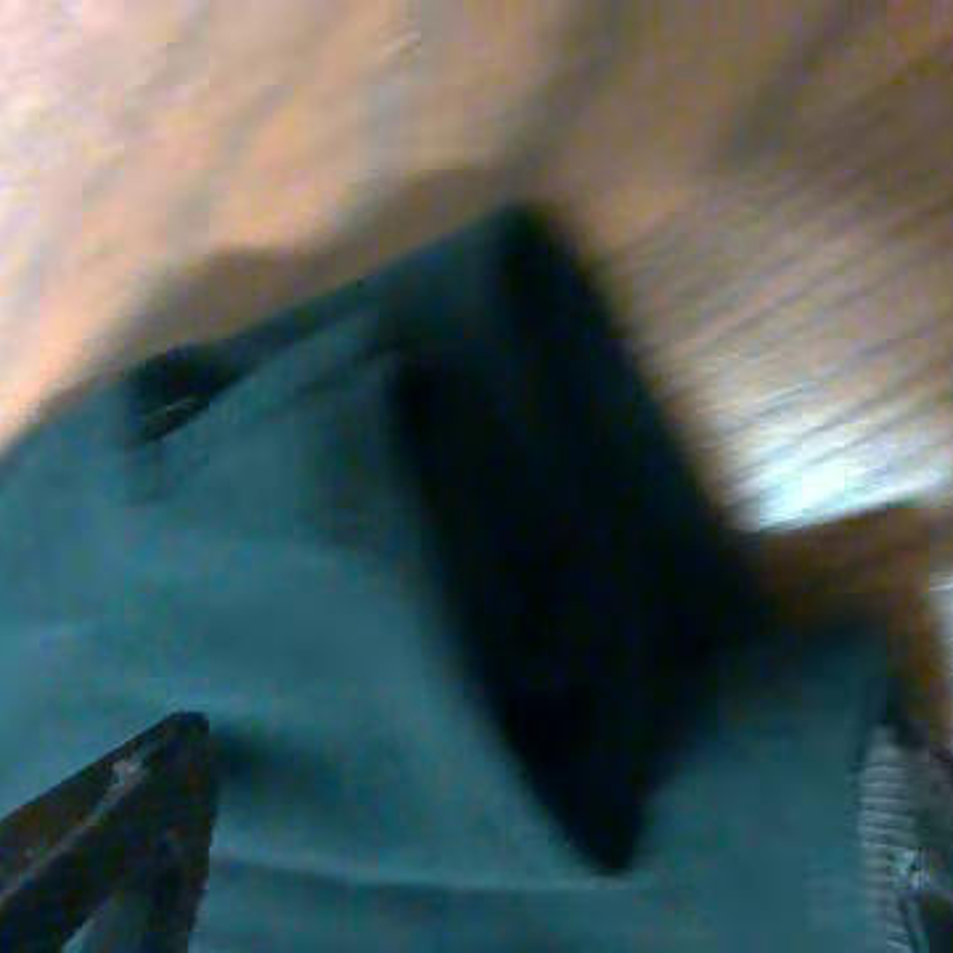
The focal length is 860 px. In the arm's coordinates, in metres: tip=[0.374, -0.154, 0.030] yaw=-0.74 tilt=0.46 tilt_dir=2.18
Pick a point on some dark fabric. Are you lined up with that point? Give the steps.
Dark fabric: at (263, 491)
Spot straight below the gripper: (648, 638)
Error right in the image: about -0.063 m
Error up in the image: about 0.016 m
Image right, in the arm's axes = (cos(yaw), sin(yaw)) = (cos(-0.74), sin(-0.74)) = (0.738, -0.674)
Image up, in the arm's axes = (-sin(yaw), cos(yaw)) = (0.674, 0.738)
Move = error right * image right + error up * image up = -0.063 * (0.738, -0.674) + 0.016 * (0.674, 0.738) = (-0.036, 0.054) m
New position = tip + move = (0.374, -0.154) + (-0.036, 0.054) = (0.338, -0.100) m
Length of the move = sqrt((-0.036)^2 + 0.054^2) = 0.065 m
Lined up (within 0.02 m)? 0.065 >= 0.02, so no
